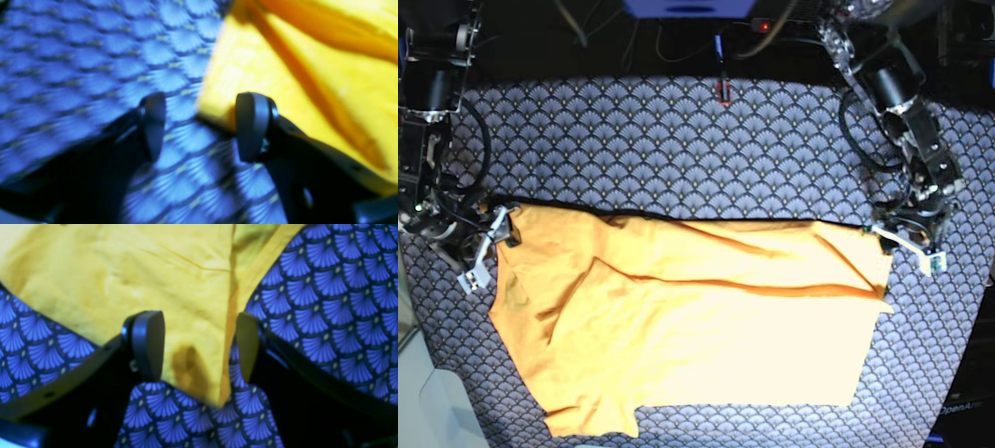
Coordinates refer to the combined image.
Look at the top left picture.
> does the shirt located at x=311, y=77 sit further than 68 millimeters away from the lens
Yes.
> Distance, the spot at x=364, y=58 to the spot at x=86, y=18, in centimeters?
They're about 27.2 centimeters apart.
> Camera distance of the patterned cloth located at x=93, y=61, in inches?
Around 6.2 inches.
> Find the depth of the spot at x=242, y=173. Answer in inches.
Approximately 5.4 inches.
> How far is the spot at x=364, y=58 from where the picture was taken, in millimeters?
Somewhere near 156 millimeters.
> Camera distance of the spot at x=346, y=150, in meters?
0.142 meters or so.
